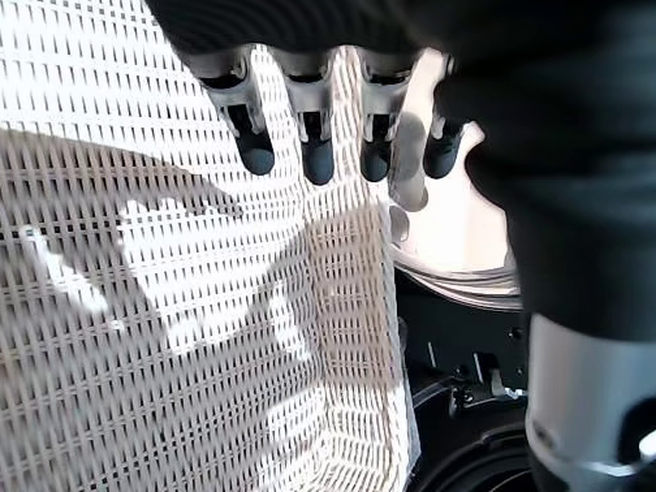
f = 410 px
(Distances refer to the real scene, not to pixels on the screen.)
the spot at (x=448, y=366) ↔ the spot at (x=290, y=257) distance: 18.6 cm
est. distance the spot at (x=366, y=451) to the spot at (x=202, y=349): 16.1 cm
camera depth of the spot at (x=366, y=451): 31.2 cm
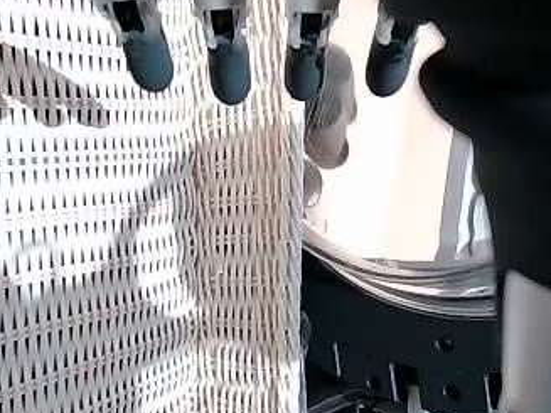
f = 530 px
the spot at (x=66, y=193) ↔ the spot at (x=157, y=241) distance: 6.4 cm
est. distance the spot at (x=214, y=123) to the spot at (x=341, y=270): 13.7 cm
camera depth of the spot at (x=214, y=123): 31.3 cm
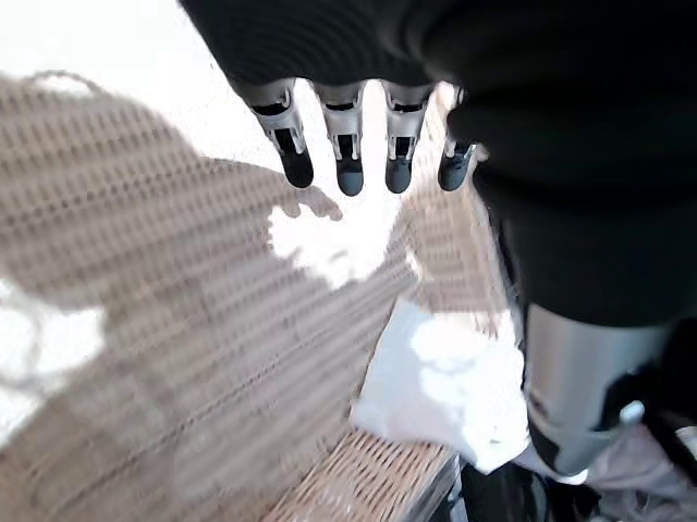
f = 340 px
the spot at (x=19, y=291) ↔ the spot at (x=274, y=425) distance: 15.4 cm
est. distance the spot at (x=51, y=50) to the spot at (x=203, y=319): 14.9 cm
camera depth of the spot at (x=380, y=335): 28.2 cm
